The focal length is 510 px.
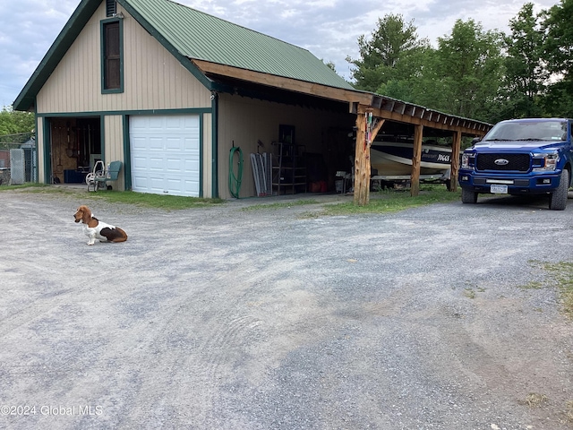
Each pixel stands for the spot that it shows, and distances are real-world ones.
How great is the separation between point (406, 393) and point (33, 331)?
3107mm

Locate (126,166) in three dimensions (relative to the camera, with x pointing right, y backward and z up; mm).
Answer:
(-5365, -17000, 1638)

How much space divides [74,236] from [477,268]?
674 cm

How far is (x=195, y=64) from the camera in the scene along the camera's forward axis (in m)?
14.2

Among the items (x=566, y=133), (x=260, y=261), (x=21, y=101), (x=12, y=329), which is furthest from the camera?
(x=21, y=101)

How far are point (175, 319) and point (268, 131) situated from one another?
13.0 meters

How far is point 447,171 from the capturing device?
19.4 m

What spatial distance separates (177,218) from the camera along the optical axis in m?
11.4

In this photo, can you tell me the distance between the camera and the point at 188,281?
587cm

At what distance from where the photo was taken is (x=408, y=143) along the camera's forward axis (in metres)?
17.4

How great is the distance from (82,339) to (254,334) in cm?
139

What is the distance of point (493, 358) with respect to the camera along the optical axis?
3742 millimetres

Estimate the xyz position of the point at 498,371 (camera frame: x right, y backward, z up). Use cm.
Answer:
(148, -354, -109)

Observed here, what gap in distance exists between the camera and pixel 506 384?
11.0ft

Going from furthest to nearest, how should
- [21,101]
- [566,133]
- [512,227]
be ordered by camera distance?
[21,101] → [566,133] → [512,227]

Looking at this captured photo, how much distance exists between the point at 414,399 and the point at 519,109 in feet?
101

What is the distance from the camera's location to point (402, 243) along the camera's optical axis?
7.84m

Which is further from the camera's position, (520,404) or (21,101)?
(21,101)

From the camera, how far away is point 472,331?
4246mm

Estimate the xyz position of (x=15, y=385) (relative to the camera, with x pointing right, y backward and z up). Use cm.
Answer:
(-178, -332, -112)

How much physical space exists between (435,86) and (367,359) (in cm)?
2975

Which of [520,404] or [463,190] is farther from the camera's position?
[463,190]
